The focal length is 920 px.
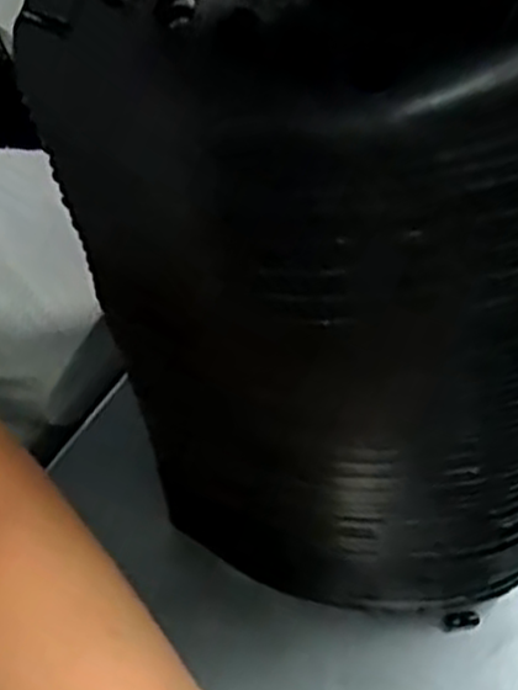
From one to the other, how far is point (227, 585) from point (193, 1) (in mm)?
256

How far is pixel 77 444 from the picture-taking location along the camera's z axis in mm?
423

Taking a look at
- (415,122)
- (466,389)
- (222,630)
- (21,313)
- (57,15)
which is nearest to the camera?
(415,122)

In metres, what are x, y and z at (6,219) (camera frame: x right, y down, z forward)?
(-0.141, -0.069, 0.513)

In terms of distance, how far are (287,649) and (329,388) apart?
0.157 metres

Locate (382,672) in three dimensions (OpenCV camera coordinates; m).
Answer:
(0.051, 0.135, 0.373)

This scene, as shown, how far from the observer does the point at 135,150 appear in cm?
23.4

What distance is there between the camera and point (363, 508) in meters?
0.317

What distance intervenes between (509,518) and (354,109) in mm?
174

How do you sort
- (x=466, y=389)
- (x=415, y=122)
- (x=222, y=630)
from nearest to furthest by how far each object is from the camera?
(x=415, y=122), (x=466, y=389), (x=222, y=630)

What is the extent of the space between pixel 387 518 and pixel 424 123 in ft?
0.521

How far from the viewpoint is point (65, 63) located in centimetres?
23.0

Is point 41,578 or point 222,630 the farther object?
point 222,630

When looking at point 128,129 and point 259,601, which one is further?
point 259,601

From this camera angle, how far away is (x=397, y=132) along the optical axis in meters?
0.205

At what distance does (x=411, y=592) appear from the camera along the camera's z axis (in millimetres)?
361

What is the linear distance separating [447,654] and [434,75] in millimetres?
261

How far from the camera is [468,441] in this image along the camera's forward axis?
28.0 cm

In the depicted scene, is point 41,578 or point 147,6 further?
point 41,578

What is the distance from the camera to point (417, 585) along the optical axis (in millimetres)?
357

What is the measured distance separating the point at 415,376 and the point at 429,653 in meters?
0.175

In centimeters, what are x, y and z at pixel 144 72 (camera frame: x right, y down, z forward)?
(-2.8, -6.5, 22.6)

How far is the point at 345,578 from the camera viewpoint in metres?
0.364
